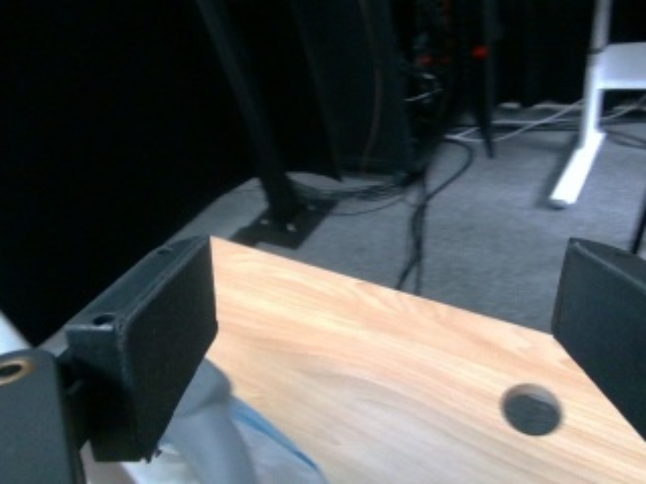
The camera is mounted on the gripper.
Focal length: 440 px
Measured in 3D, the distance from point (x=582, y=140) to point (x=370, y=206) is 0.84 m.
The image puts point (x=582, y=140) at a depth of 1.62 m.
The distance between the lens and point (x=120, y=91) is 1.19 m.
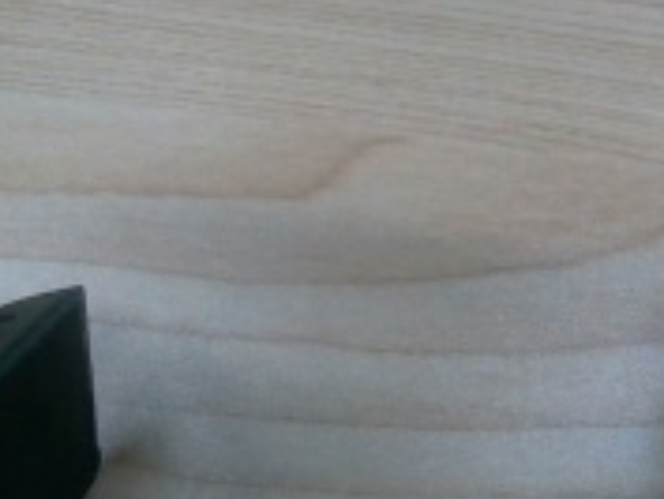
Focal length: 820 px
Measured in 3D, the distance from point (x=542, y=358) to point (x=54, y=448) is 0.06 m.
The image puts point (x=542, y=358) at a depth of 0.11 m.
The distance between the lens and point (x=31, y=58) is 0.14 m.
